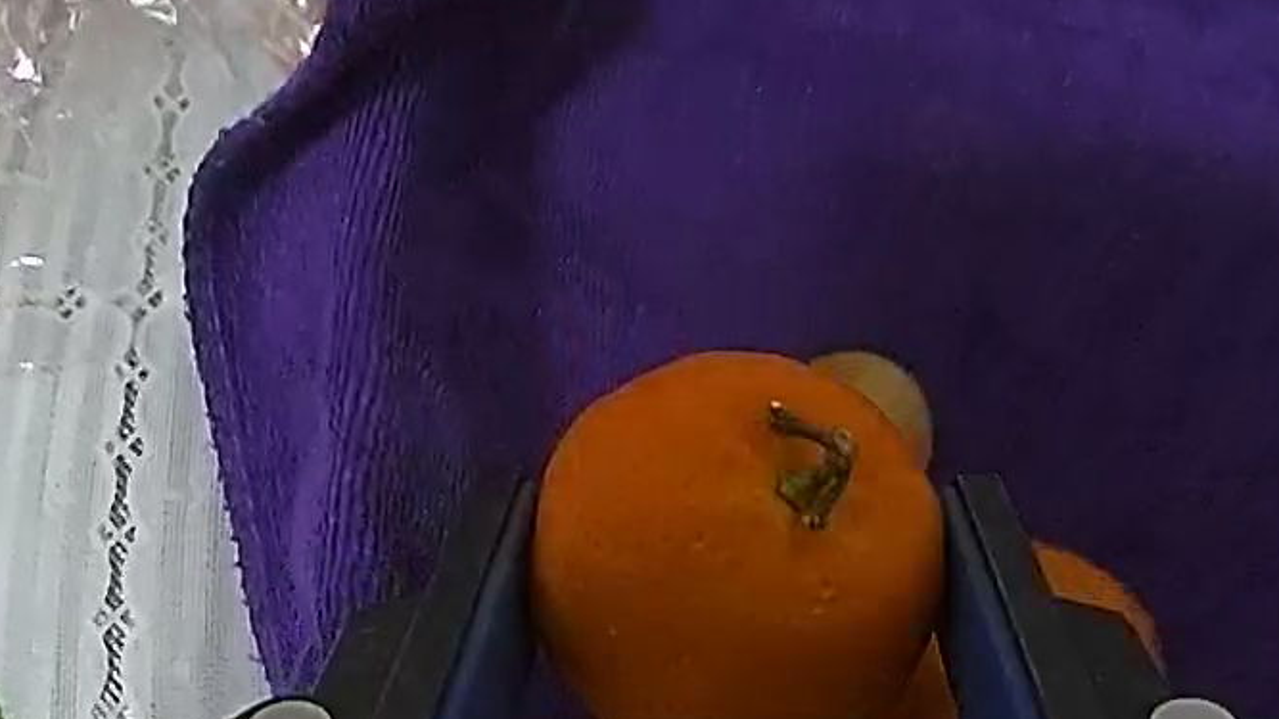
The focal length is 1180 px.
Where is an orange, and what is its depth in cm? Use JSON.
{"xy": [739, 556], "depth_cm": 10.0}
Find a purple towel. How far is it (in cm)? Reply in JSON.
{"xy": [1239, 194], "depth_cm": 22.1}
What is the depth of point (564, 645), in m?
0.105
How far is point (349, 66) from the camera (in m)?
0.153
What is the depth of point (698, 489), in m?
0.103
